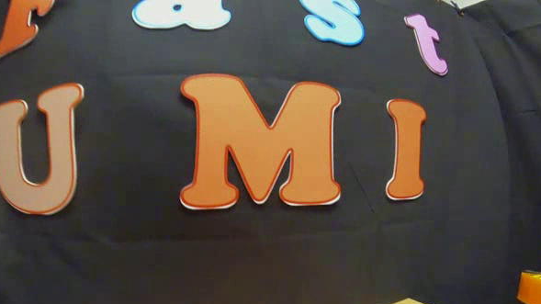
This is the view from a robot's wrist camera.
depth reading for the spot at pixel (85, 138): 0.55 m
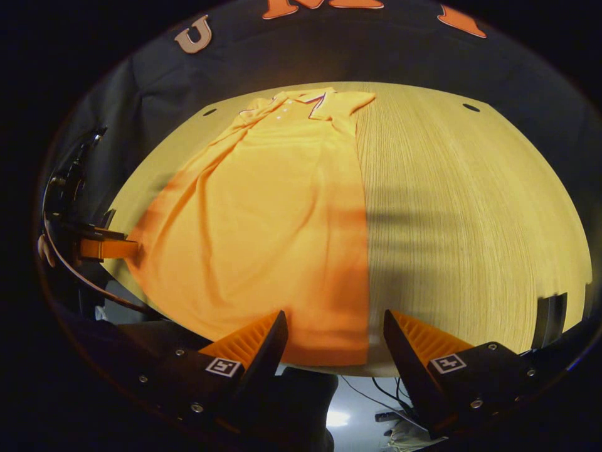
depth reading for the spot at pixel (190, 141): 0.41 m
